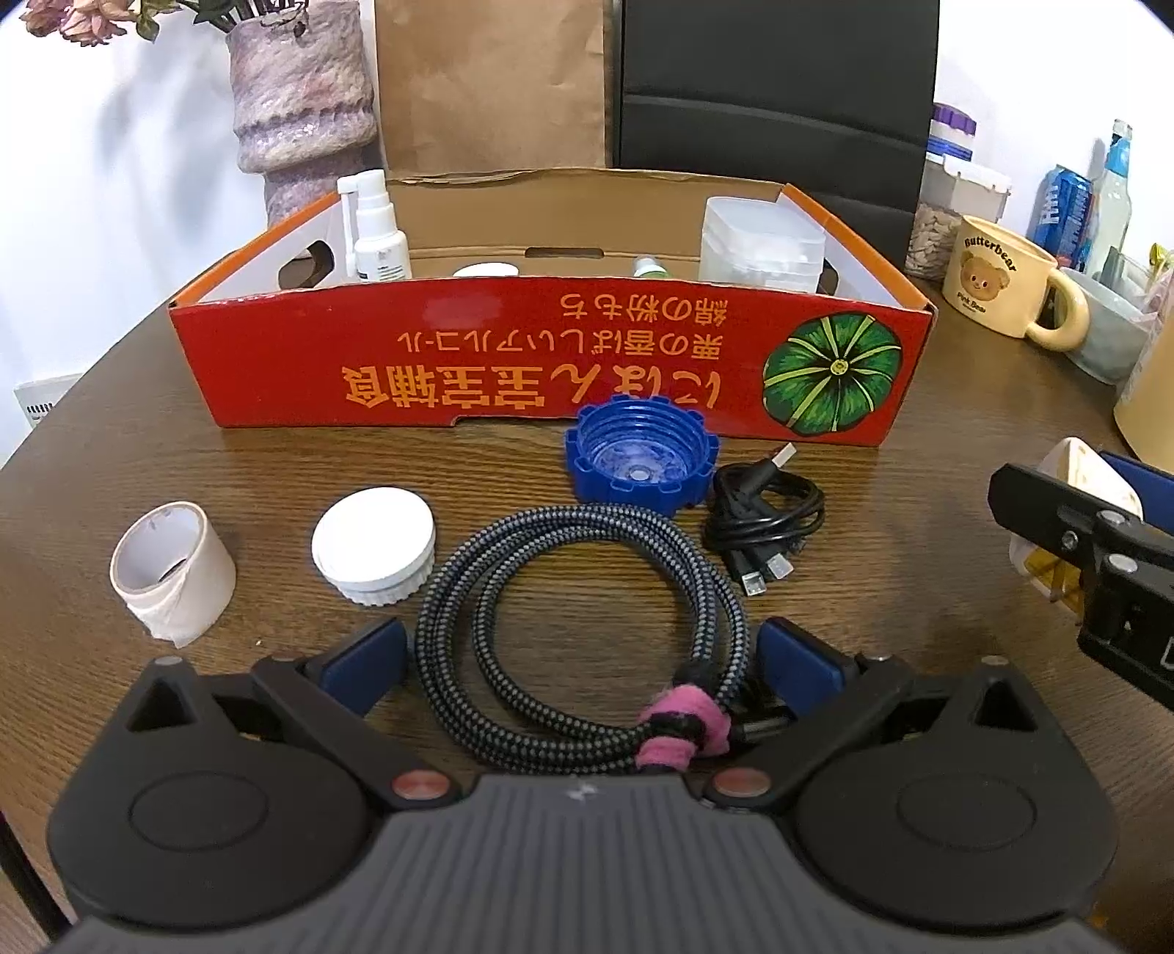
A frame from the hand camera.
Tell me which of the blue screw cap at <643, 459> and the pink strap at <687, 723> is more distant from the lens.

the blue screw cap

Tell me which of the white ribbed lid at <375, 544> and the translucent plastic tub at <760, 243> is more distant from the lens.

the translucent plastic tub

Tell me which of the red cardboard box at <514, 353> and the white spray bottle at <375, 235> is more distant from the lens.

the white spray bottle

